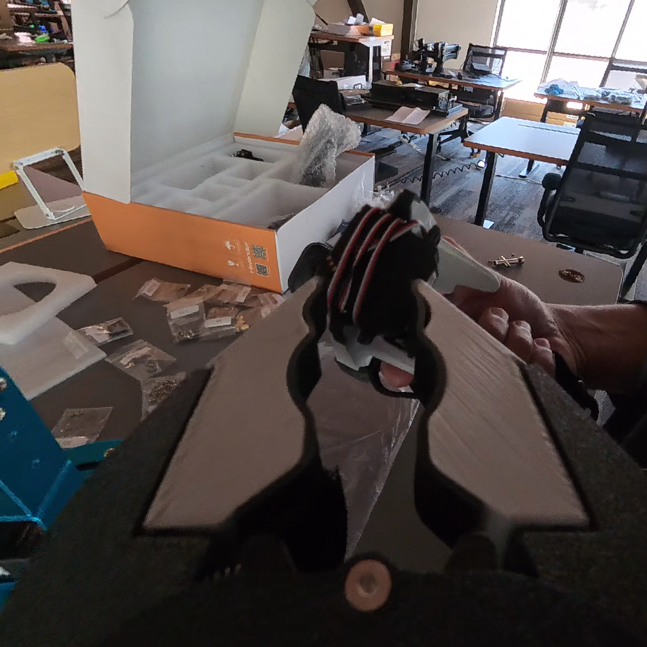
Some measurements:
Question: Looking at this photo, what's the depth of the spot at 438,45?
Answer: The range from the camera to the spot at 438,45 is 390.5 cm.

Question: Which lies at a shorter distance from the camera: the spot at 495,635 or the spot at 351,279?
Answer: Of the spot at 495,635 and the spot at 351,279, the camera is closer to the spot at 495,635.

Question: Estimate depth: the spot at 452,372.
Answer: The spot at 452,372 is at a depth of 8.9 cm.

Question: Estimate, in the real 3D scene, the distance from the spot at 495,635 to the spot at 521,281.
Answer: Going straight from the spot at 495,635 to the spot at 521,281 covers 55.8 cm.

Question: what is the distance from camera to the spot at 521,281 minus the distance to the spot at 624,538
Answer: The additional distance from the camera to the spot at 521,281, beyond the spot at 624,538, is 47.6 cm.

Question: I want to know how far the spot at 319,204 is from the camera.
Answer: Along the camera's viewing axis, the spot at 319,204 is 55.0 cm out.

